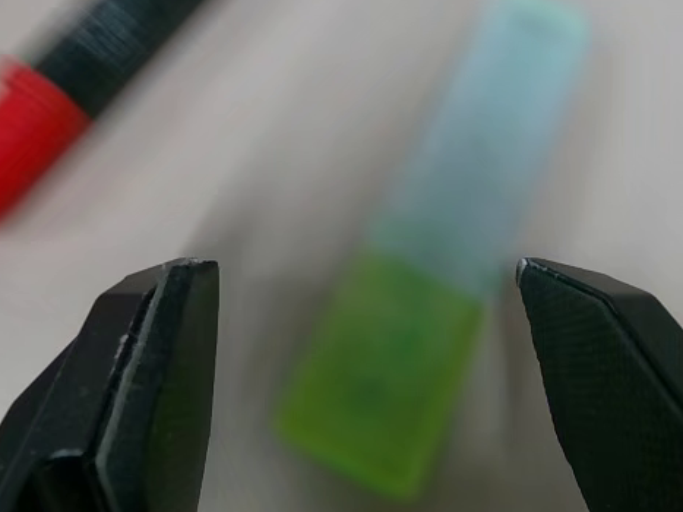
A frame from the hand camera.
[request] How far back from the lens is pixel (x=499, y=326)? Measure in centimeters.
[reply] Approximately 10.6 centimeters.
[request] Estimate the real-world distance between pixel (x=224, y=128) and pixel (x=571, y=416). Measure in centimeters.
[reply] Approximately 8.2 centimeters.
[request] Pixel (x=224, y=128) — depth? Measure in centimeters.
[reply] Approximately 11.8 centimeters.
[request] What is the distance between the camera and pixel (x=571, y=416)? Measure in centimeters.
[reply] Approximately 8.5 centimeters.
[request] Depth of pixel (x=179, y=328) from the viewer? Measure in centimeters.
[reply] Approximately 6.9 centimeters.
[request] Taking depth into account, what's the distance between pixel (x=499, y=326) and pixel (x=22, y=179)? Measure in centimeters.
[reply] Approximately 9.1 centimeters.
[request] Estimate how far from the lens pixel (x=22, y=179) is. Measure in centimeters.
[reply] Approximately 10.1 centimeters.
